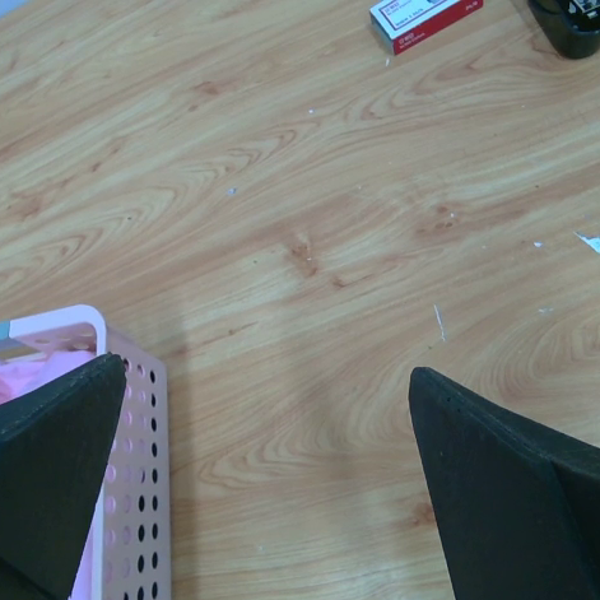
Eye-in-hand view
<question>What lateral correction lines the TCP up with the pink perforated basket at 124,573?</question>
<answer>left: 6.9 cm</answer>
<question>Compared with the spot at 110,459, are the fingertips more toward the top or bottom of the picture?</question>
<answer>top</answer>
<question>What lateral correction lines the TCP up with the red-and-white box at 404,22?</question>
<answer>right: 9.1 cm</answer>
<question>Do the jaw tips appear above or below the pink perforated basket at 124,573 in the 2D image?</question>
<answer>above</answer>
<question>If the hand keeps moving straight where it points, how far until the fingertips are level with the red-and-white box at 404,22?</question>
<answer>29.8 cm</answer>
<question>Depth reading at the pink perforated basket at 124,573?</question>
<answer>24.3 cm</answer>
